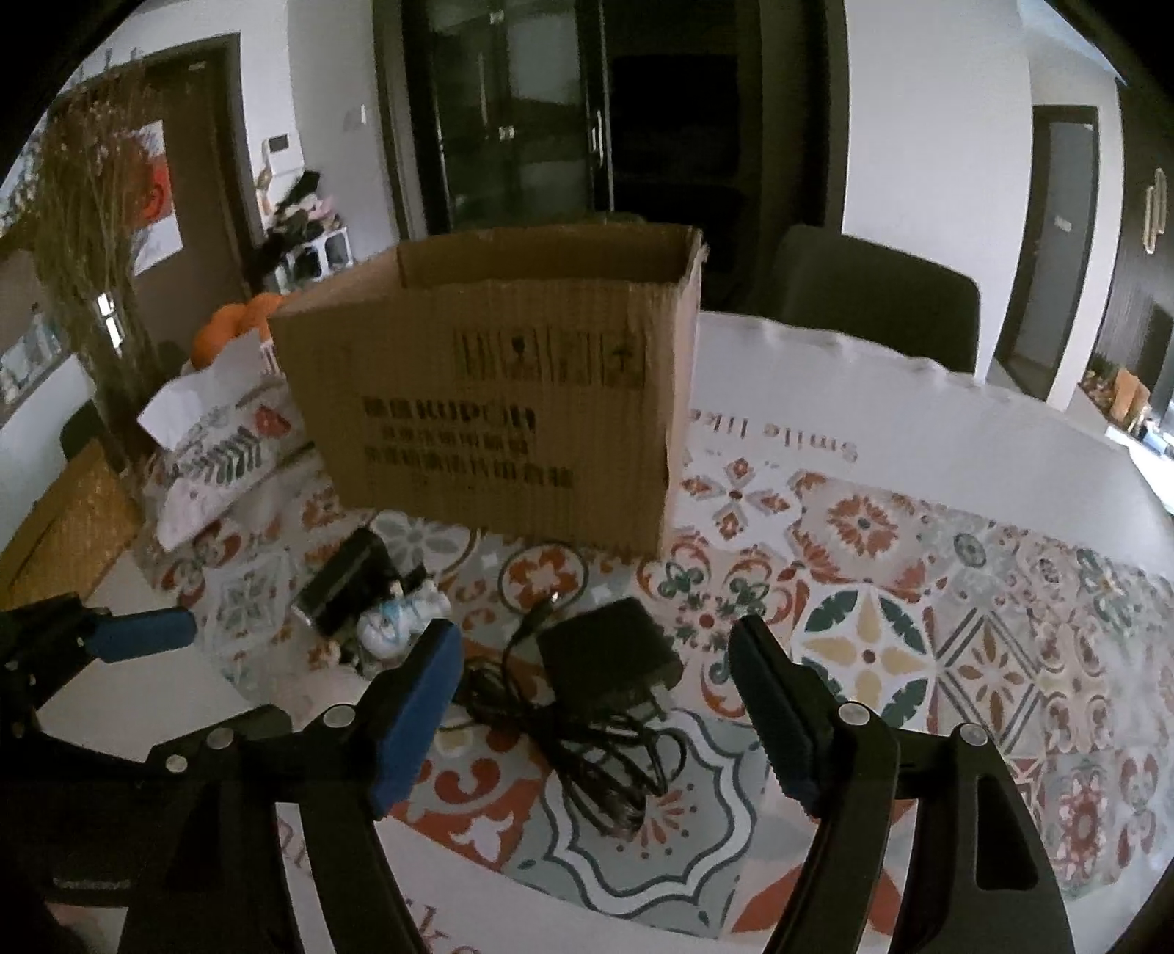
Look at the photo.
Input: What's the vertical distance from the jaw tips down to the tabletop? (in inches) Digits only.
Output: 3.2
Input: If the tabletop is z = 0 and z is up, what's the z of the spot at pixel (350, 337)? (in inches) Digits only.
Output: 5.2
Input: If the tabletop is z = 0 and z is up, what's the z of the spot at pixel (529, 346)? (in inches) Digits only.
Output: 4.9
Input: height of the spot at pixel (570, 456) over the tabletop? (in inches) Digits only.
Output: 2.7
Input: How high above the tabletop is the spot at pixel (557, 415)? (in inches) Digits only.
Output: 3.6
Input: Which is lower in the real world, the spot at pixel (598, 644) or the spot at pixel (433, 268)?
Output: spot at pixel (598, 644)
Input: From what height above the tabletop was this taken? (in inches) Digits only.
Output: 7.8
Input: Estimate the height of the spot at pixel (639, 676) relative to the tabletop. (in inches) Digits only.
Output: 1.1
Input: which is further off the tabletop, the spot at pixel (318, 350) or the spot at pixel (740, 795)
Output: spot at pixel (318, 350)
